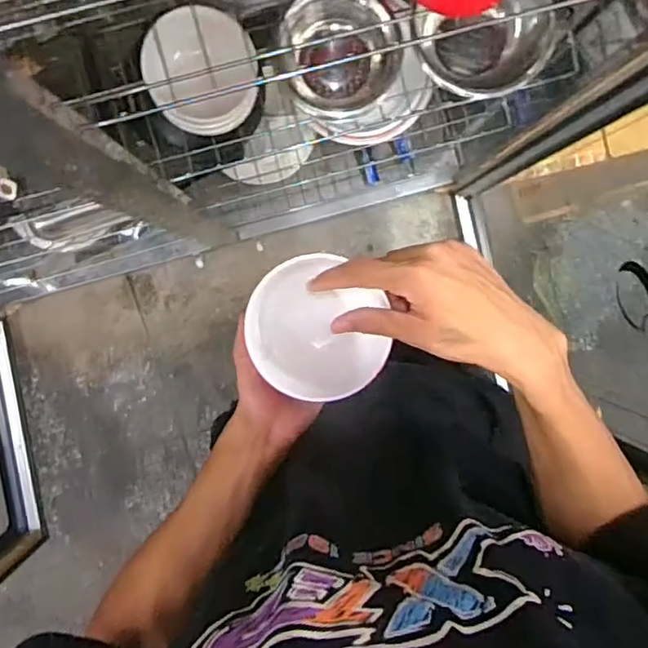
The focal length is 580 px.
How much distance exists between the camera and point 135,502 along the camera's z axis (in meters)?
1.520

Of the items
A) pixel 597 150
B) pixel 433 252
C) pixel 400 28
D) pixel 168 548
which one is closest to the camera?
pixel 433 252

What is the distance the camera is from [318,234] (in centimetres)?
144.7

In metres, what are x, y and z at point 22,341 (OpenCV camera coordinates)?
(-0.724, 0.042, 1.401)

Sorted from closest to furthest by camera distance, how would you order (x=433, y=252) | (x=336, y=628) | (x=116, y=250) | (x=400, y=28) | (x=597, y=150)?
(x=336, y=628) → (x=433, y=252) → (x=400, y=28) → (x=116, y=250) → (x=597, y=150)

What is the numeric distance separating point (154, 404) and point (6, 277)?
46.7 centimetres

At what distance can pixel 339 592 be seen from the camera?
0.329m

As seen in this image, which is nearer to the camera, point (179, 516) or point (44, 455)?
point (179, 516)

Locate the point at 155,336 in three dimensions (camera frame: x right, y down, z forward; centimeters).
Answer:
(-43.1, 3.2, 149.2)

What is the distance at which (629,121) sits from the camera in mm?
1431

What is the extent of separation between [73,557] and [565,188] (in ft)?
5.128

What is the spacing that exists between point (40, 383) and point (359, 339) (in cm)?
123.8

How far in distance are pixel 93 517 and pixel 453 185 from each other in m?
1.224

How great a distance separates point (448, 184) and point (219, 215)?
1.739ft

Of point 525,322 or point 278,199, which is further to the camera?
point 278,199

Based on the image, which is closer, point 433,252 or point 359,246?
point 433,252

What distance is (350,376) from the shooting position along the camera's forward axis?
43.8 centimetres

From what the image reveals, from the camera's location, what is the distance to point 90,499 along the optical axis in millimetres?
1506

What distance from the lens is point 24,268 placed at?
1.285 m

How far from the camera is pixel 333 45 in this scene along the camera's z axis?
0.715 metres

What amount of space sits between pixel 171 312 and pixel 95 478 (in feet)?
1.562

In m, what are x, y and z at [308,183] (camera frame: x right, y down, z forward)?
(-0.034, -0.317, 1.312)

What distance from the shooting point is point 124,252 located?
1.296 metres
